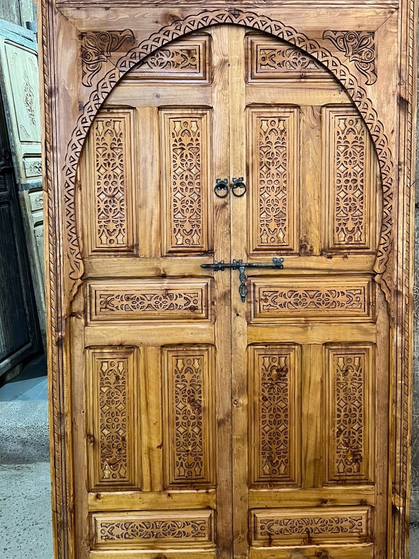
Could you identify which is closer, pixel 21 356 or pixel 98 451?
pixel 98 451

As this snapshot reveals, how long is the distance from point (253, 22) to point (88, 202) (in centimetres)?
89

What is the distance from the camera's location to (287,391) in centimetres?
241

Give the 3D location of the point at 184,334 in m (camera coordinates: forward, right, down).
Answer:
(2.38, -0.10, 0.21)

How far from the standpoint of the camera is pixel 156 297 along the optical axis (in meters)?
2.36

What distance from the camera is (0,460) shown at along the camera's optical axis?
3529 mm

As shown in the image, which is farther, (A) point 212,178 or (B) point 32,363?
(B) point 32,363

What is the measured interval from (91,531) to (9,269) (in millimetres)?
2532

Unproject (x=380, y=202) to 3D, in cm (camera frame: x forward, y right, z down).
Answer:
(230, 65, -29)

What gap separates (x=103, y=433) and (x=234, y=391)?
53 centimetres

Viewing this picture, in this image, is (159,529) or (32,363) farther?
(32,363)

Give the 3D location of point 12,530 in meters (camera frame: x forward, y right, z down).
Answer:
(2.85, -0.87, 1.11)

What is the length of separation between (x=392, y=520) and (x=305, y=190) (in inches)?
51.8

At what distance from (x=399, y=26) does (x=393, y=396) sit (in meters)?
1.38

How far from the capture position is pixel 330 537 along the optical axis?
246cm

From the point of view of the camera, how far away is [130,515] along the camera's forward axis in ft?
8.07

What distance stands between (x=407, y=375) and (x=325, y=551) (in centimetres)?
76

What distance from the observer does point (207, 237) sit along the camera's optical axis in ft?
7.64

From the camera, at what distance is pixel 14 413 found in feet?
13.4

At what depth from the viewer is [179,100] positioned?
88.4 inches

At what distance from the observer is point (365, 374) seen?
94.6 inches
